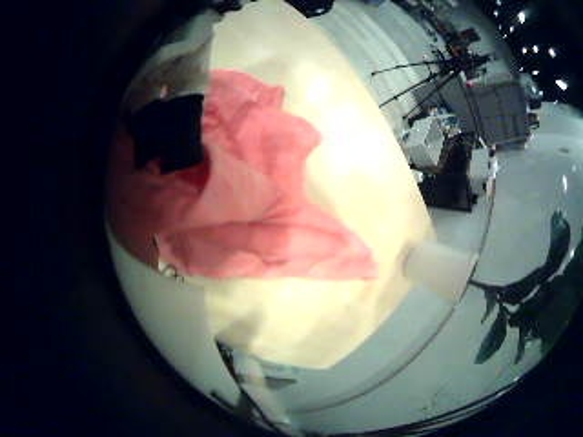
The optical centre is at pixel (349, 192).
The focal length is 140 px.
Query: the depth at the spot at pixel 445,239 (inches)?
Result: 37 inches
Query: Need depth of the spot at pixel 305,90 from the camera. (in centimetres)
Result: 23 centimetres
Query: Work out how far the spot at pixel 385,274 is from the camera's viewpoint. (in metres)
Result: 0.37 metres
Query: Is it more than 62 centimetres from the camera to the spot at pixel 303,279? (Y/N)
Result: N
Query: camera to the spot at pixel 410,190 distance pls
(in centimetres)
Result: 40 centimetres
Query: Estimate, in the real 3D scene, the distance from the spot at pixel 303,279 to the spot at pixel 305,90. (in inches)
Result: 15 inches
